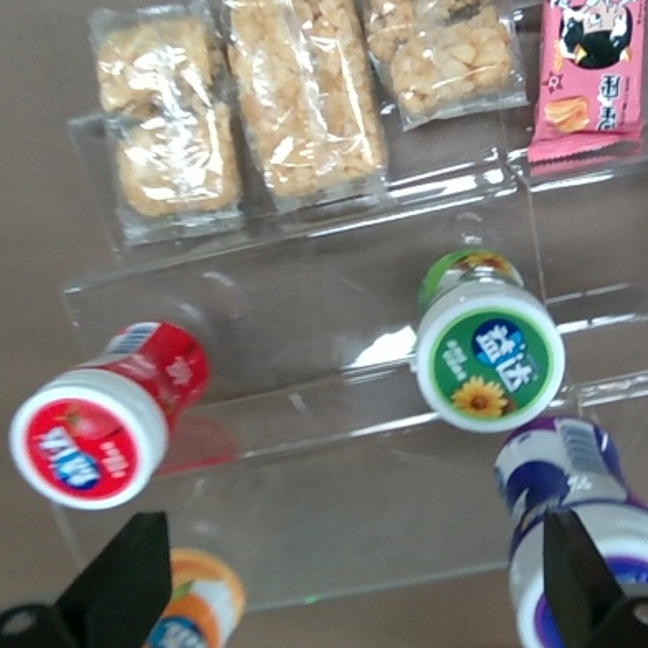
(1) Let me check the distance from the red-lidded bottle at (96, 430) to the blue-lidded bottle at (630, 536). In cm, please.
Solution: 19 cm.
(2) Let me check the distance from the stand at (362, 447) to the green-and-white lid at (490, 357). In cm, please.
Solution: 15 cm.
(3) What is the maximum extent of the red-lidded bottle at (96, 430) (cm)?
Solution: 9 cm.
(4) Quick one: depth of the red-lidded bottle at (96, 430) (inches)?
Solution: 10 in.
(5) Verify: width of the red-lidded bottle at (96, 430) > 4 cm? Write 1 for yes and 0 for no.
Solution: 1
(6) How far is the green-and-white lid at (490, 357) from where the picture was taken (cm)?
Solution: 23 cm.
